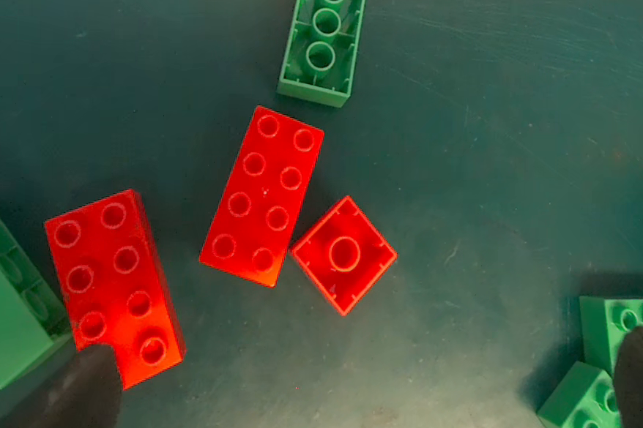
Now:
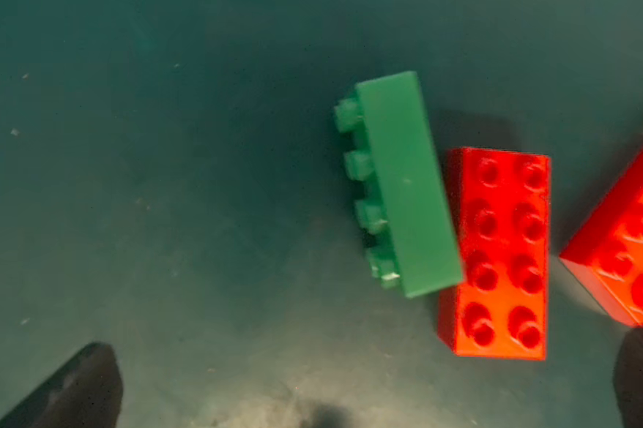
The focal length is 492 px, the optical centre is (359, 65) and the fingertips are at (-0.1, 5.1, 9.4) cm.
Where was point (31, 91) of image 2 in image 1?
out of view
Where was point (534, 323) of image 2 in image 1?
[154, 338]
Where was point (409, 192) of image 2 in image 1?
out of view
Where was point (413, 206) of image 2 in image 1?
out of view
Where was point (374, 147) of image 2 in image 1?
out of view
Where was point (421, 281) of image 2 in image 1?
[7, 371]
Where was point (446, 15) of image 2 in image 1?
[18, 106]
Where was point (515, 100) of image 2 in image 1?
[117, 146]
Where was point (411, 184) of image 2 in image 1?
out of view
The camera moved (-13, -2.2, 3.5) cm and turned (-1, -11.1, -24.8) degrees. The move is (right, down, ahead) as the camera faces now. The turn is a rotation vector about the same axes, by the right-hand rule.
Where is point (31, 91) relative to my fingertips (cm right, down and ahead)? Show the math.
In image 1: out of view, so can't triangulate
Estimated depth ≈ 17.0 cm
Right of the camera = (x - centre x) × depth / focal length = (31 - 359) × 17.0 / 492 = -11.3 cm
Down from the camera = (y - centre y) × depth / focal length = (91 - 65) × 17.0 / 492 = 0.9 cm
From the fingertips = (right, down, depth) - fingertips = (-11.3, 0.9, 17.0) - (-0.1, 5.1, 9.4) = (-11.2, -4.2, 7.6) cm
Would the fingertips close on that exact spot? no
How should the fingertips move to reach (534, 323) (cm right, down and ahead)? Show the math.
In image 1: (154, 338)
Lens distortion: small
With the camera's turn undone = (154, 338) rotated by (1, 11.1, 24.8) degrees = (174, 225)
Disparity in x = 174 - 534 = -360 px
Pixels from centre = 174 - 359 = -185 px
Depth = (focal length × move right - pixels from centre × move ahead) / disparity = (492 × (-13) - (-185) × 3.5) / (-360) = (-6396 - (-647.5)) / (-360) = -5748.5 / (-360) = 16.0 cm
Right of the camera ≈ 5.7 cm
Down from the camera ≈ 7.8 cm
From the fingertips = (right, down, depth) - fingertips = (5.7, 7.8, 16.0) - (-0.1, 5.1, 9.4) = (5.8, 2.7, 6.6) cm
Would the fingertips close on that exact spot? no
